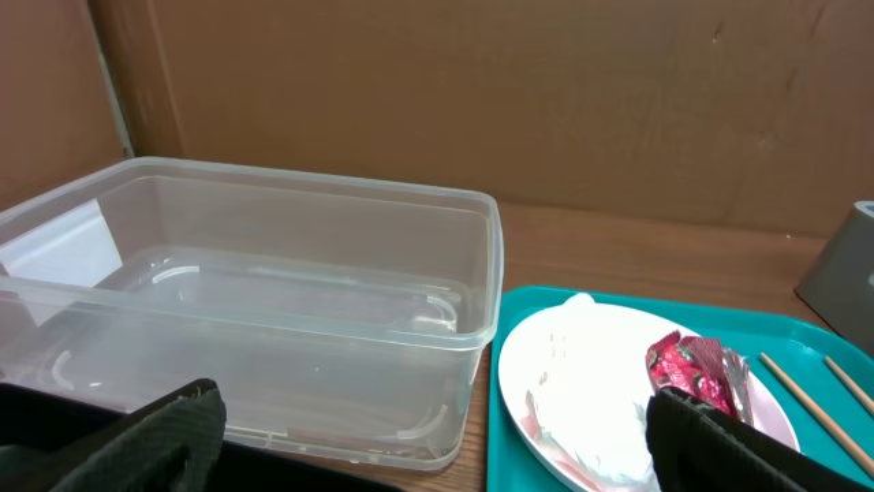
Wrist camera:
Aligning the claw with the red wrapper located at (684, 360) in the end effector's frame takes 173 millimetres right and 134 millimetres down.
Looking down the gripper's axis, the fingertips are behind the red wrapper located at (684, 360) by 172 millimetres.
